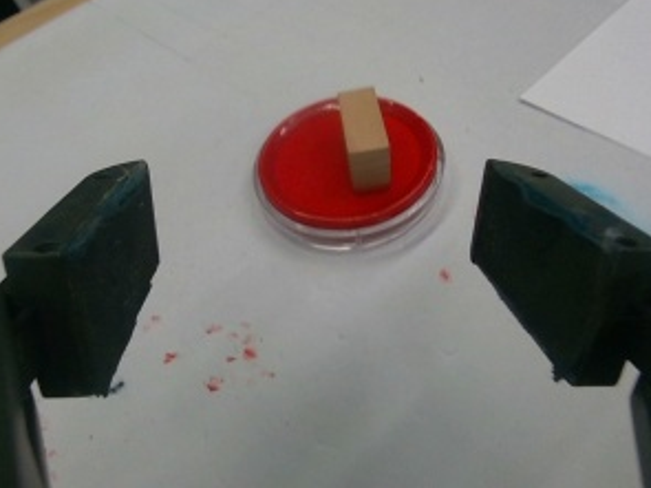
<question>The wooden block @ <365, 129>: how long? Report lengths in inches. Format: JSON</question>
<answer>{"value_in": 1.6}</answer>
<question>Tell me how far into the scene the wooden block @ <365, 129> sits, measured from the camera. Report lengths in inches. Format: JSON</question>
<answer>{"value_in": 7.0}</answer>
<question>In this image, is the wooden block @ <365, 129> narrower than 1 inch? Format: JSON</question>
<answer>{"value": true}</answer>
